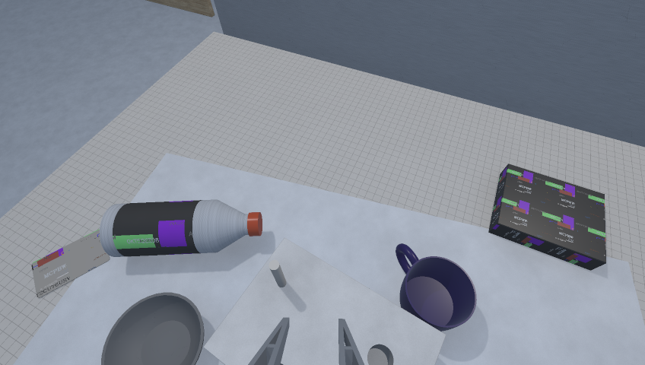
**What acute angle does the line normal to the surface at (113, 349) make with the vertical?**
About 68 degrees.

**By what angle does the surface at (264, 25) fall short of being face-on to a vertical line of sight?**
About 90 degrees.

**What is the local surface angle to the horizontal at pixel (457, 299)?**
About 82 degrees.

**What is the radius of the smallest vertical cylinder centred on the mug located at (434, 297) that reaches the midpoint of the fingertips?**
About 13.6 centimeters.

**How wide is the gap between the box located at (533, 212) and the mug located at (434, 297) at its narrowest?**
About 9.8 centimeters.

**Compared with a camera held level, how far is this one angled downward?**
About 56 degrees.

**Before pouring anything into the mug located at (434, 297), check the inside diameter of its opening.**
About 6.8 centimeters.

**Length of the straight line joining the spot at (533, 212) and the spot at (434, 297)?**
About 17.3 centimeters.

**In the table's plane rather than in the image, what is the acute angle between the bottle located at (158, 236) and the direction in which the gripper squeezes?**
About 4 degrees.

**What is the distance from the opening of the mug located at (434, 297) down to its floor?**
About 5.3 centimeters.

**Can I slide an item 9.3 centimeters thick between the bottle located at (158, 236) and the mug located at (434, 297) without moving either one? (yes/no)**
Yes.

